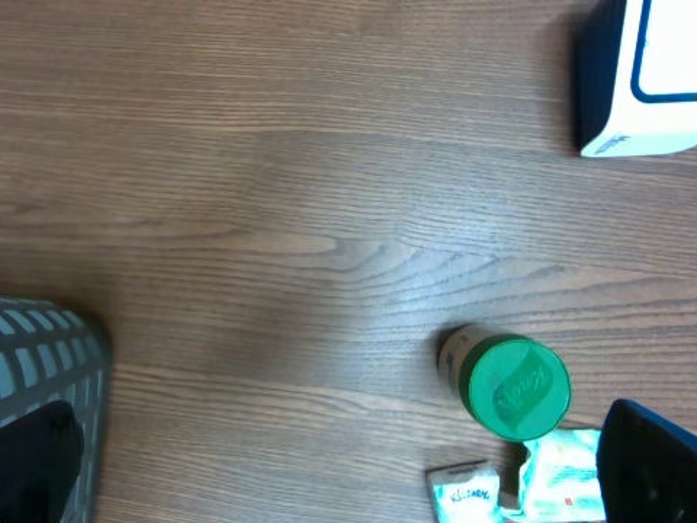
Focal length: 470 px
1. Which of point (x=5, y=490) and point (x=193, y=327) is at the front, depth-wise?
point (x=5, y=490)
2. What distance separates point (x=632, y=228) from the camera? Round it. Write numbers in words.
forty centimetres
3. What distance separates point (x=420, y=66) from the camera? Round it. Write numbers in words.
thirty-nine centimetres
4. I'm trying to tell which is farther from the camera, point (x=38, y=350) or point (x=633, y=275).
point (x=633, y=275)
5. Could you estimate how far point (x=479, y=87) is from the camera? Round it. Write numbers in words.
forty centimetres
